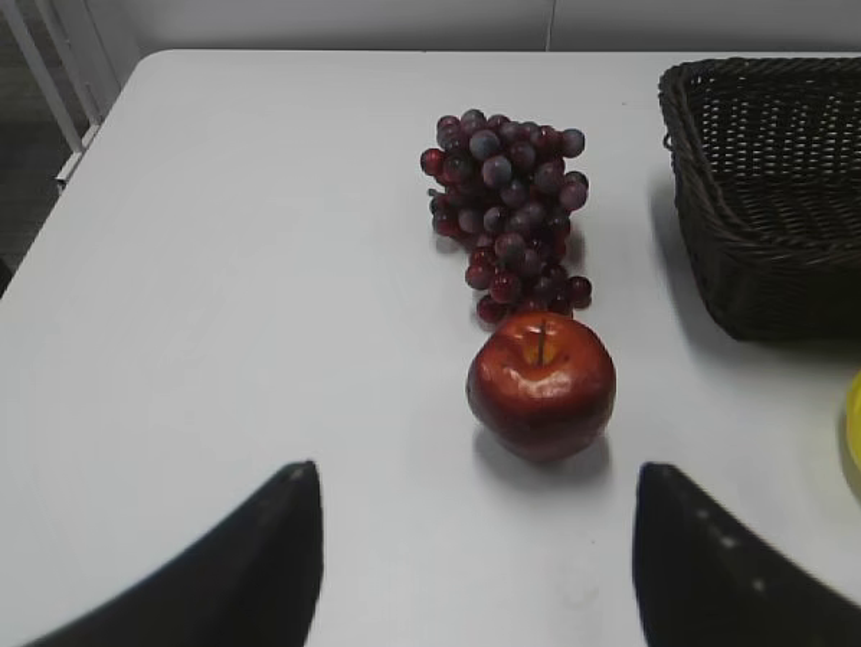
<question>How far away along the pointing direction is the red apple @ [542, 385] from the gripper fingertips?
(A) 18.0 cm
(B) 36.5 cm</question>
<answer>A</answer>
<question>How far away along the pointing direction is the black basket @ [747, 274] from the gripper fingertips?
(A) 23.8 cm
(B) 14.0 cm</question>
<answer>A</answer>
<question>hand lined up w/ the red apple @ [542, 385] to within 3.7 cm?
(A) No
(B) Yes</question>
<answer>A</answer>
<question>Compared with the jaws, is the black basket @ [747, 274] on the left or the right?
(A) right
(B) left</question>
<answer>A</answer>
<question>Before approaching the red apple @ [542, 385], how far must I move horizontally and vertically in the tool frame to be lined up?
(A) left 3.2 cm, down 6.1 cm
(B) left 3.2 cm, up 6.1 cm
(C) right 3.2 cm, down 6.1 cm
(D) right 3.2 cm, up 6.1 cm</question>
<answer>C</answer>
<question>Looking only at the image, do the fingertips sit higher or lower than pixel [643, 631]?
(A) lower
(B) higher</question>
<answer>B</answer>
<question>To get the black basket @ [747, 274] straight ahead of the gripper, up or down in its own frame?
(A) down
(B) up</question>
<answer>A</answer>
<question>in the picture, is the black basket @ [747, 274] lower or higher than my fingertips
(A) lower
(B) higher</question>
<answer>B</answer>
